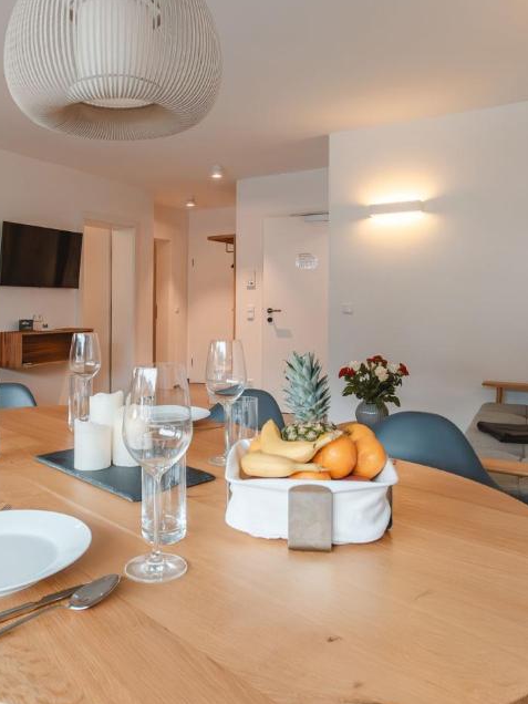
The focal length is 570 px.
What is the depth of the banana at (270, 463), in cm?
87.7
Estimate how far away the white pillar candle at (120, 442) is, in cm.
120.7
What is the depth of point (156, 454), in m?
0.767
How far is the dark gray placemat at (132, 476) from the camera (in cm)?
115.1
